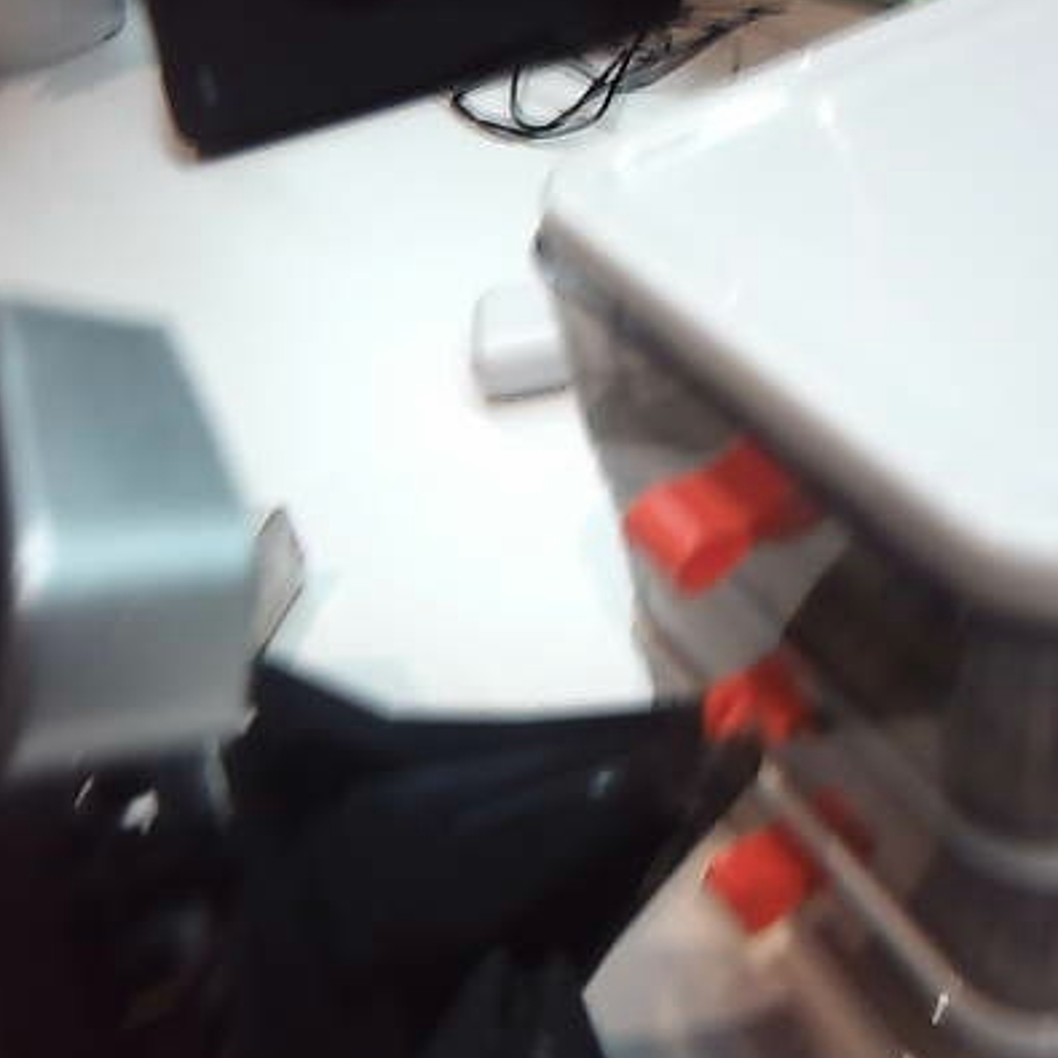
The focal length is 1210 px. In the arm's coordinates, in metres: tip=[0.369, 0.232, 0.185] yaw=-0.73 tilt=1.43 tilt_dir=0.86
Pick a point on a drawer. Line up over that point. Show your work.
Drawer: at (1056, 295)
Going straight down, the gripper lands at: (539, 1034)
Offset right in the picture: about 0.061 m
Offset up in the picture: about 0.096 m
Picture right, in the arm's axes = (cos(yaw), sin(yaw)) = (cos(-0.73), sin(-0.73)) = (0.745, -0.667)
Picture up, in the arm's axes = (-sin(yaw), cos(yaw)) = (0.667, 0.745)
Move = offset right * picture right + offset up * picture up = 0.061 * (0.745, -0.667) + 0.096 * (0.667, 0.745) = (0.109, 0.031) m
Target = tip + move = (0.369, 0.232) + (0.109, 0.031) = (0.478, 0.263) m
Distance to move = sqrt(0.109^2 + 0.031^2) = 0.113 m
Lined up to begin with (within 0.02 m)? 0.113 >= 0.02, so no
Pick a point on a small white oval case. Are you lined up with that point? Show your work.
Small white oval case: at (520, 338)
Going straight down, the gripper lands at: (539, 1034)
Offset right in the picture: about -0.057 m
Offset up in the picture: about 0.326 m
Picture right, in the arm's axes = (cos(yaw), sin(yaw)) = (cos(-0.73), sin(-0.73)) = (0.745, -0.667)
Picture up, in the arm's axes = (-sin(yaw), cos(yaw)) = (0.667, 0.745)
Move = offset right * picture right + offset up * picture up = -0.057 * (0.745, -0.667) + 0.326 * (0.667, 0.745) = (0.175, 0.281) m
Target = tip + move = (0.369, 0.232) + (0.175, 0.281) = (0.544, 0.513) m
Distance to move = sqrt(0.175^2 + 0.281^2) = 0.331 m
Lined up (within 0.02 m)? 0.331 >= 0.02, so no
